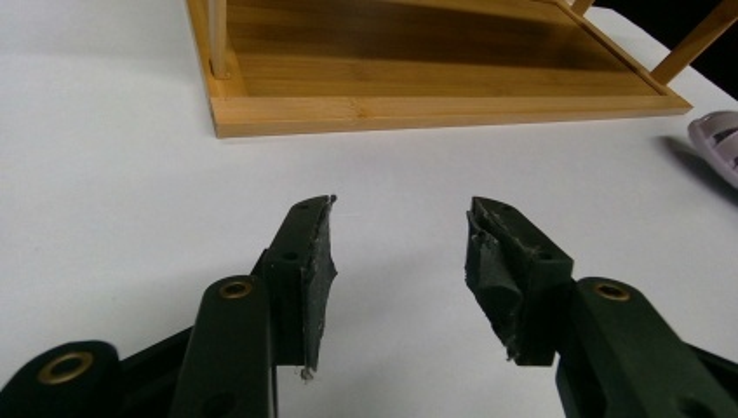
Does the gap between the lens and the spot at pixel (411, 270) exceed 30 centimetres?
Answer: Nope.
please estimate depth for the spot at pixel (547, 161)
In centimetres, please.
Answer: 26.6 centimetres.
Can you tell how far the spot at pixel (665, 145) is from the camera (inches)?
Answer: 13.3 inches.
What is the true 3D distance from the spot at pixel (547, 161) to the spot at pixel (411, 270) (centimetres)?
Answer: 15.3 centimetres.
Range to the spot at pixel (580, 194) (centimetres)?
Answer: 25.4 centimetres.
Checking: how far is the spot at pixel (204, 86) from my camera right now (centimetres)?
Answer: 20.5 centimetres.
